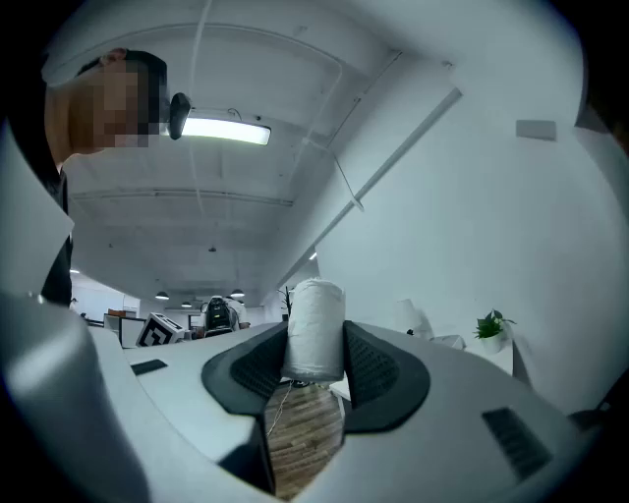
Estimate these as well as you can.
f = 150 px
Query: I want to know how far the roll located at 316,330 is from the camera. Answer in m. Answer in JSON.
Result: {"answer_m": 0.09}
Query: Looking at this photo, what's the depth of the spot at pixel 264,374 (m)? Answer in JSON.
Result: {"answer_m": 0.07}
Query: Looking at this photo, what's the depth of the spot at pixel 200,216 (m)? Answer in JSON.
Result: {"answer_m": 2.98}
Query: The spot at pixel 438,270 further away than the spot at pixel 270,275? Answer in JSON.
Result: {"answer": false}
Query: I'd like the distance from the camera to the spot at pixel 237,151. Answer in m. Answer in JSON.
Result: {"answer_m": 1.91}
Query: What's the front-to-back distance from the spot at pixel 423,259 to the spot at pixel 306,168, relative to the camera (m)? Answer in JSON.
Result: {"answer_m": 1.47}
